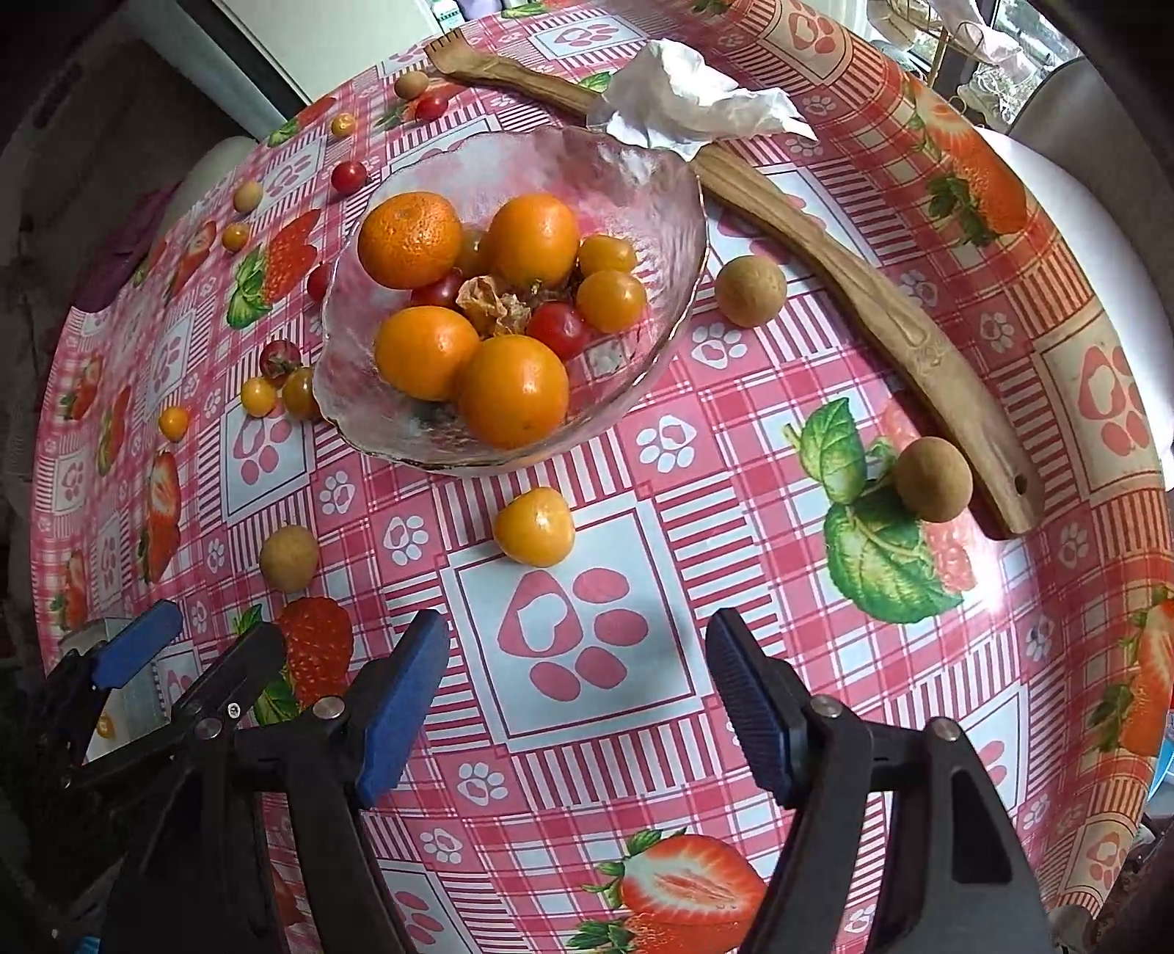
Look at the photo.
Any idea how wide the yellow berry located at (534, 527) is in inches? About 0.9 inches.
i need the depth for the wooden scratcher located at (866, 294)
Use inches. It's 5.0 inches away.
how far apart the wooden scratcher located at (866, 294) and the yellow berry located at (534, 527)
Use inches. Best guess: 5.7 inches.
